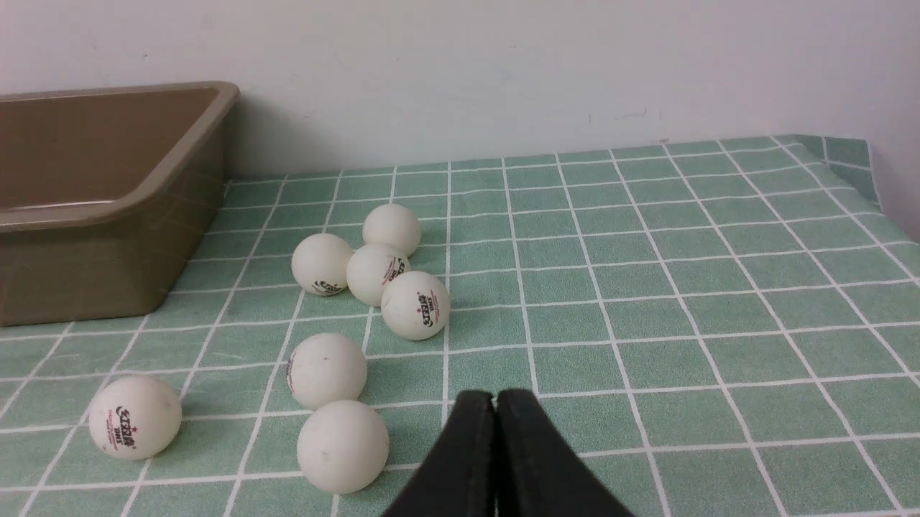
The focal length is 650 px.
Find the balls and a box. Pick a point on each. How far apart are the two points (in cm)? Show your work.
Balls: pixel (415, 305), depth ≈ 36.1 cm
Box: pixel (87, 265), depth ≈ 38.8 cm
Offset in the image plane ≈ 19.7 cm
Depth offset = 38.8 − 36.1 = 2.7 cm
Distance = √(offset in the image plane² + depth offset²) = √(19.7² + 2.7²) = 19.9 cm
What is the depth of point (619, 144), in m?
0.585
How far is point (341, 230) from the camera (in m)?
0.497
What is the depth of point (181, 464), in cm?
31.8
